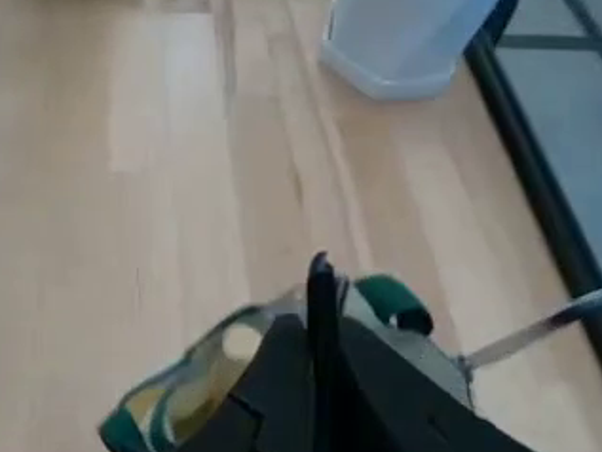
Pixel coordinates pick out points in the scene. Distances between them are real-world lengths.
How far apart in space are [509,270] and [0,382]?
36.1 cm

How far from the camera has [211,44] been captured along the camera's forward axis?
1.806 feet

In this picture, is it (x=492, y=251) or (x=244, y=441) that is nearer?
(x=244, y=441)

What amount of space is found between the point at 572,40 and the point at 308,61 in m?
1.888

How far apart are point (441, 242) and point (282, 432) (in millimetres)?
425

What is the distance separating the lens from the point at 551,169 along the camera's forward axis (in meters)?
0.517

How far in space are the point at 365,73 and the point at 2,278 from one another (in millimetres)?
331

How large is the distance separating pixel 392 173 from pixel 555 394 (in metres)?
0.202

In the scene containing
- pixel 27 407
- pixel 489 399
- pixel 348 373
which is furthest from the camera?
pixel 489 399

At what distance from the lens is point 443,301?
446 millimetres

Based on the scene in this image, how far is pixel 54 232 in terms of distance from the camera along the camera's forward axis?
1.361ft

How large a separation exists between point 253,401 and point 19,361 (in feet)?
1.112

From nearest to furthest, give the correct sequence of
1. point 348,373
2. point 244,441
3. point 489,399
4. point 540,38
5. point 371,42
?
point 244,441
point 348,373
point 489,399
point 371,42
point 540,38

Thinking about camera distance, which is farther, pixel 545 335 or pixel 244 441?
pixel 545 335

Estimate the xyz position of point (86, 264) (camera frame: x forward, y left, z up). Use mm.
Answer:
(406, 145, -26)

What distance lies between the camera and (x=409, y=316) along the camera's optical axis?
0.262 metres

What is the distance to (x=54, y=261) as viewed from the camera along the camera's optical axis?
1.322 ft

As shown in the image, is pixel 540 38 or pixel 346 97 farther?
pixel 540 38

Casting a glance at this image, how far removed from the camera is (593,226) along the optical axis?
1687 millimetres

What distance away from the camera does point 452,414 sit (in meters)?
0.071

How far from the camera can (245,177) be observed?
1.554ft

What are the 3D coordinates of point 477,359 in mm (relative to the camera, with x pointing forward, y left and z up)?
(424, -120, -91)

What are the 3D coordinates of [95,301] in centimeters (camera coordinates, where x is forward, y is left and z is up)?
(39.3, 13.4, -4.9)
